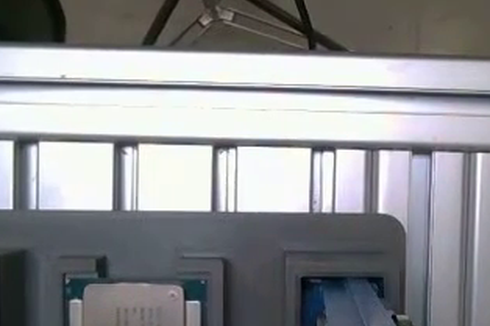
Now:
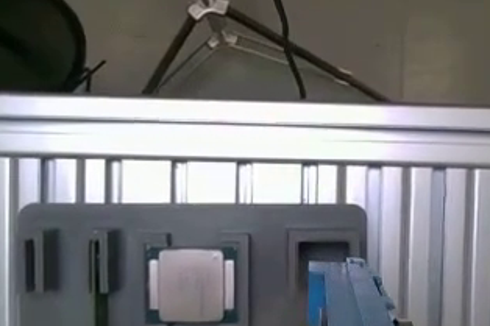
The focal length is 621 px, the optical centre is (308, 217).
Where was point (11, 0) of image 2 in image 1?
out of view
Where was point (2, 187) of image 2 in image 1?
out of view
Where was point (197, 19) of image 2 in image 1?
out of view
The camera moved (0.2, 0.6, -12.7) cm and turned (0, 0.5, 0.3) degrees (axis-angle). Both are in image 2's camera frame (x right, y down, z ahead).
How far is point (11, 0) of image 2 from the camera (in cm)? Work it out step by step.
Match in image 1: out of view, so can't triangulate
Depth by eye ~ 109.0 cm
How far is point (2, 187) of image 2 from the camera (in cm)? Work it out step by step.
Match in image 1: out of view, so can't triangulate
Depth by eye ~ 37.1 cm
